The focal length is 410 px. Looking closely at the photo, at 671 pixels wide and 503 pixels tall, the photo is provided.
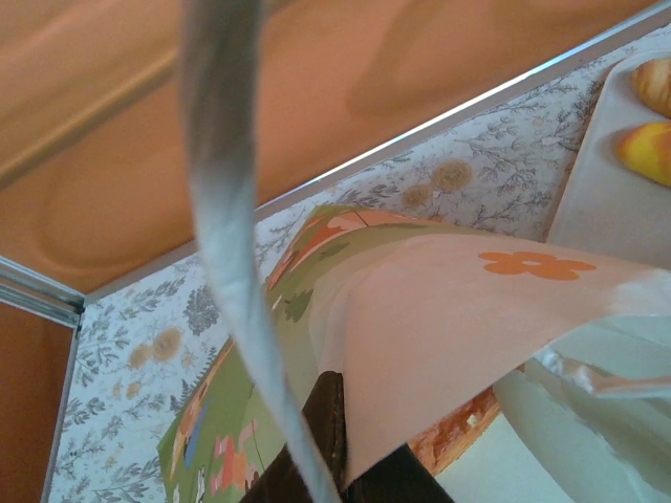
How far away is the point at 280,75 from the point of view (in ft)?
1.338

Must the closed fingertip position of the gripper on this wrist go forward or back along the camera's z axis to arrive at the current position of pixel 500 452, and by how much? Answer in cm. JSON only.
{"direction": "forward", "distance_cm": 17.6}

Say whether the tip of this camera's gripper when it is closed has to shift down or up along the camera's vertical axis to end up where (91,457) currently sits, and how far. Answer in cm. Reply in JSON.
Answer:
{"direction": "down", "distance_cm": 18.4}

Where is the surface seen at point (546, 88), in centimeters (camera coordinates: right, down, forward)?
(21.2, -16.3, 40.8)

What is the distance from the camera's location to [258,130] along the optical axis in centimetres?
44.9

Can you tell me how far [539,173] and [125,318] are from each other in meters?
0.494

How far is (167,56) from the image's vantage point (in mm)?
371

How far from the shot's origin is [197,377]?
0.417 metres

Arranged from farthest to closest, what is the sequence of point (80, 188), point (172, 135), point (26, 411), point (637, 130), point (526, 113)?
point (26, 411) → point (80, 188) → point (172, 135) → point (526, 113) → point (637, 130)

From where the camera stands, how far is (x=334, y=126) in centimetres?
46.5

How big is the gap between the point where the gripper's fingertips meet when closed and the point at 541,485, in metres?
0.233

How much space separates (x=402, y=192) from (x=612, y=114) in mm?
197

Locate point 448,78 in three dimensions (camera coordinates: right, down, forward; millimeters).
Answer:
(122, -188, 444)

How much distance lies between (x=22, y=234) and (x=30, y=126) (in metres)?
0.169

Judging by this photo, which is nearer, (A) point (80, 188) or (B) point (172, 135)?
(B) point (172, 135)

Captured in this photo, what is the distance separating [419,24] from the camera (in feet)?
1.295

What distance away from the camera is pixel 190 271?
1.646 feet

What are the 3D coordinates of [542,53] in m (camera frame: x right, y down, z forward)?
(0.223, -0.212, 0.437)

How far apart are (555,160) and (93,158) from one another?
463 mm

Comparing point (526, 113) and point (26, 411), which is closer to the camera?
point (526, 113)

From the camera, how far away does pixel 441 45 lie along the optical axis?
414 millimetres

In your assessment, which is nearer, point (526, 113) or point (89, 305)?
point (526, 113)

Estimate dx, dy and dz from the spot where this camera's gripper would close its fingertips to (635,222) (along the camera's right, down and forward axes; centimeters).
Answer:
(22.6, -5.4, 21.1)

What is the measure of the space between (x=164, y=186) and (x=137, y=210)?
0.053 meters

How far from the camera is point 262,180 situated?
0.505 m

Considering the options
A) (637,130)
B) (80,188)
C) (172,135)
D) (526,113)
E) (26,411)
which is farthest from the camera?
(26,411)

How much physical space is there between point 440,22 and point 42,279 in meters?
0.595
